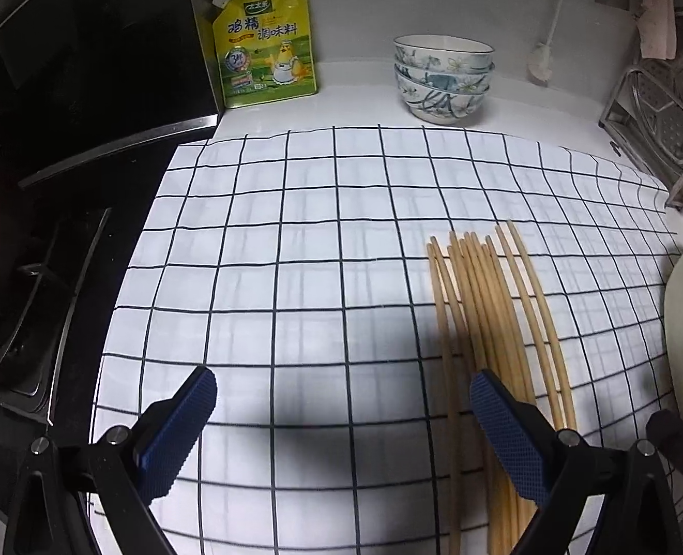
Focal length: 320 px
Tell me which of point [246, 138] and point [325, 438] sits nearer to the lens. point [325, 438]
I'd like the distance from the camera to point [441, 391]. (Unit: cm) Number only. 18.4
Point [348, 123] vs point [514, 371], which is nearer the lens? point [514, 371]
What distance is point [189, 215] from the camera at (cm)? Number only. 25.6
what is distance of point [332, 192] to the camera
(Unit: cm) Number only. 27.1
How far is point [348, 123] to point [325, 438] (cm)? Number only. 32.4
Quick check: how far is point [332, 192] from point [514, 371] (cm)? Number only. 20.5
